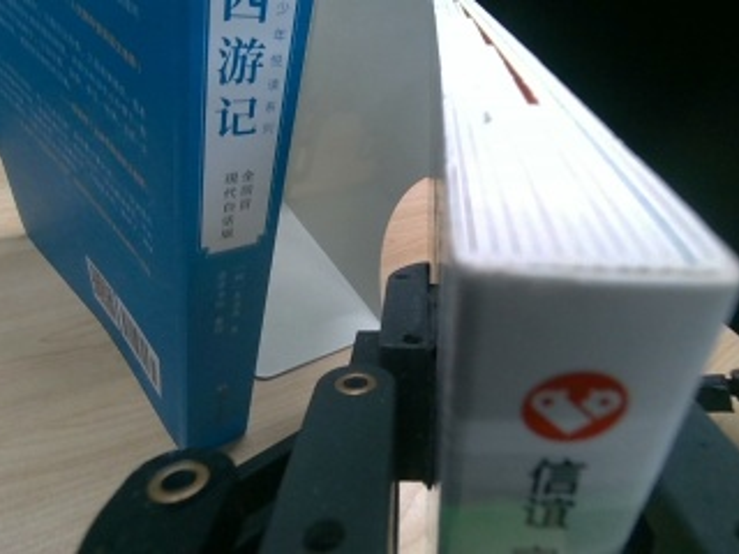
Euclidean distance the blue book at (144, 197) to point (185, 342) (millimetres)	48
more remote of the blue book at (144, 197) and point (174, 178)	blue book at (144, 197)
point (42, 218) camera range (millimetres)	252
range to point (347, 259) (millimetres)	318
